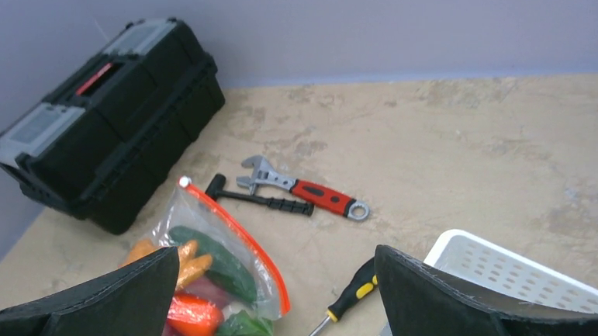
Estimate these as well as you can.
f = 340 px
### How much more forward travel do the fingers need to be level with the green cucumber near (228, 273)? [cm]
13.2 centimeters

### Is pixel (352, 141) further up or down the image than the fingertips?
up

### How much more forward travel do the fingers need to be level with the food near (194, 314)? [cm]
8.0 centimeters

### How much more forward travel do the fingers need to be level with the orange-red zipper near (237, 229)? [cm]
18.6 centimeters

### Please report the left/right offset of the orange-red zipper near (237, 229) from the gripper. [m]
left by 0.048 meters

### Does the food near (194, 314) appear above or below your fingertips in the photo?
below

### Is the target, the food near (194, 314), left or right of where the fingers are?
left

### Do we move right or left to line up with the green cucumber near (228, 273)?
left

